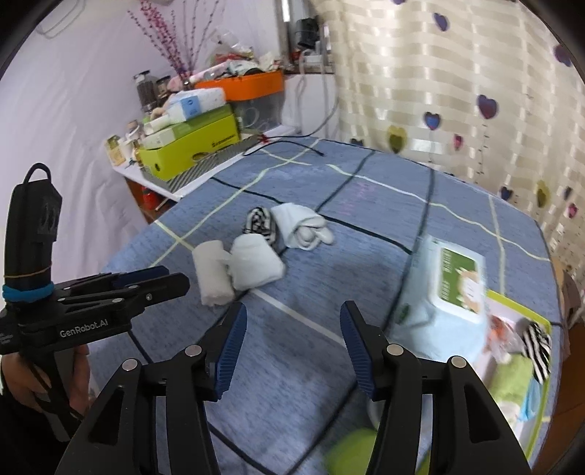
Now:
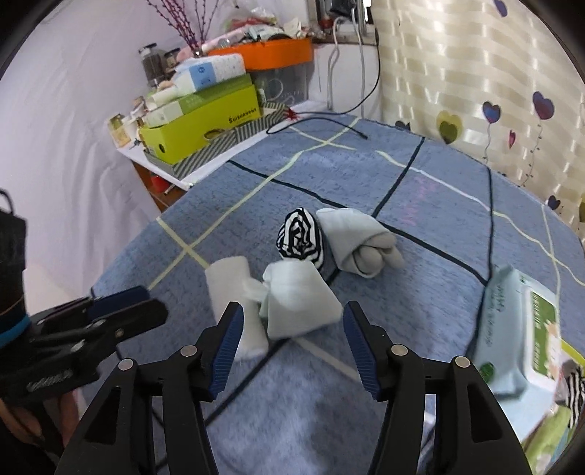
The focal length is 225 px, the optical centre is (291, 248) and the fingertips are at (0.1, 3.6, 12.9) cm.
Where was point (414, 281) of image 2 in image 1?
[345, 253]
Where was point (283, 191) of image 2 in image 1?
[251, 198]
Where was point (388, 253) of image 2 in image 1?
[319, 231]
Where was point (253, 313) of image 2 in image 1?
[224, 274]
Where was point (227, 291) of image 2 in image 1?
[207, 262]
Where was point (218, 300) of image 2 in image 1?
[201, 270]
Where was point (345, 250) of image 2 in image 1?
[288, 230]
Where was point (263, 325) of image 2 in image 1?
[230, 281]
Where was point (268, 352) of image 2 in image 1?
[234, 300]
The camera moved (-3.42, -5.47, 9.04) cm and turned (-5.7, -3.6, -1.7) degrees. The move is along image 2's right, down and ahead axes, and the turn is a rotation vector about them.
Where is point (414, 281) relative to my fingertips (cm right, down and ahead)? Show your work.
Same point in image 1: (345, 253)
Lens distortion: too large to triangulate
Estimated depth ≈ 20.3 cm
Right of the camera ≈ 12.5 cm
Down from the camera ≈ 3.4 cm
Offset = (right, down, depth) - fingertips = (12.5, 3.4, 20.3) - (0.1, 3.6, 12.9) = (12.4, -0.2, 7.4) cm
Between the fingers? no
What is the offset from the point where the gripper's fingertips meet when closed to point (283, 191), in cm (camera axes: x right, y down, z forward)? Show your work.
Same point in image 1: (251, 198)
Lens distortion: small
Without the rotation = (251, 198) rotated by (5.7, 3.6, 1.7) degrees = (266, 173)
Shift in y = 173 - 191 = -18 px
Pixels from centre = 173 - 248 = -75 px
Depth = (focal length × move down - pixels from centre × move ahead) / shift = (225 × (-5.47) - (-75) × 9.04) / (-18) = (-1230.75 - (-678)) / (-18) = -552.75 / (-18) = 30.7 cm
Right of the camera ≈ -1.1 cm
Down from the camera ≈ -8.0 cm
Offset = (right, down, depth) - fingertips = (-1.1, -8.0, 30.7) - (0.1, 3.6, 12.9) = (-1.2, -11.6, 17.8) cm
Between the fingers? no
